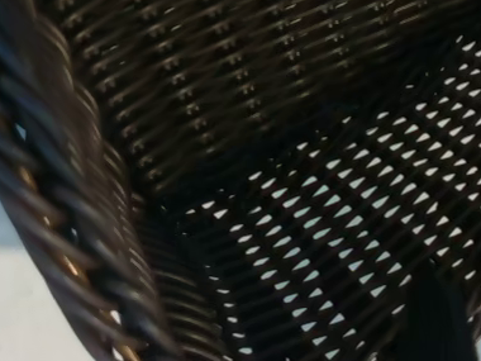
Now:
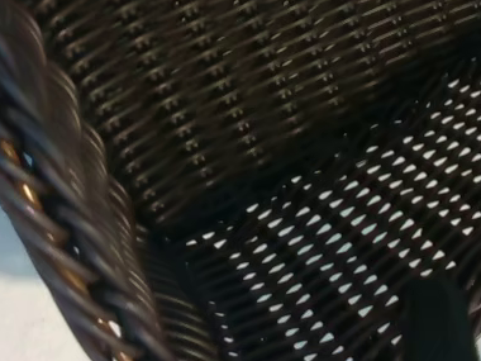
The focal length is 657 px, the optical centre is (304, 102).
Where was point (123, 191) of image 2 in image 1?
[118, 157]
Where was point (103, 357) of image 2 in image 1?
[102, 350]
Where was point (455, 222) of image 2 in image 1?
[472, 197]
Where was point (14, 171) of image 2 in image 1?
[9, 150]
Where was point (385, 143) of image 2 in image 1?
[397, 110]
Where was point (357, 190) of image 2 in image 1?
[367, 160]
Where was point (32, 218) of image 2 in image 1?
[27, 201]
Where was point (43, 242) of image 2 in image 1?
[38, 227]
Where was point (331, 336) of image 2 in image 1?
[341, 317]
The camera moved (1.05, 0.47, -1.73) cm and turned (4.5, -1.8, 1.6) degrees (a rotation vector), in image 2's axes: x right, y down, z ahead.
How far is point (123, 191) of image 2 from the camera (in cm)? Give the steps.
In image 1: (118, 157)
Lens distortion: small
With the camera's turn undone = (118, 157) rotated by (-4.5, 1.8, -1.6) degrees = (141, 214)
Parallax in y = 214 - 191 = 23 px
Pixels from centre = 214 - 102 = 112 px
Depth = (focal length * move down - pixels from centre * move ahead) / parallax = (657 * 0.47 - 112 * (-1.73)) / 23 = (308.79 - (-193.76)) / 23 = 502.55 / 23 = 21.9 cm
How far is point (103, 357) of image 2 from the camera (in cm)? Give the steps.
In image 1: (102, 350)
Lens distortion: small
With the camera's turn undone = (102, 350) rotated by (-4.5, 1.8, -1.6) degrees = (126, 414)
Parallax in y = 414 - 357 = 57 px
Pixels from centre = 414 - 102 = 312 px
Depth = (focal length * move down - pixels from centre * move ahead) / parallax = (657 * 0.47 - 312 * (-1.73)) / 57 = (308.79 - (-539.76)) / 57 = 848.55 / 57 = 14.9 cm
